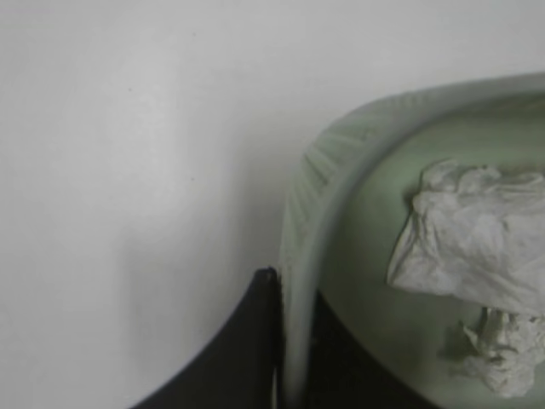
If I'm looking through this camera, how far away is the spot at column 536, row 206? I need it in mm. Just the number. 157
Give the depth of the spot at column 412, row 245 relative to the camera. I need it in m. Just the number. 0.163
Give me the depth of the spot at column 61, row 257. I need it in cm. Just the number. 18.6
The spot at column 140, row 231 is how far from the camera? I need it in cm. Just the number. 18.9
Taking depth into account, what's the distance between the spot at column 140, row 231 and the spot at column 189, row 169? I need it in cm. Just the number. 3.6
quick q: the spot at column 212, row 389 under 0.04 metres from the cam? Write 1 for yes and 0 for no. 0
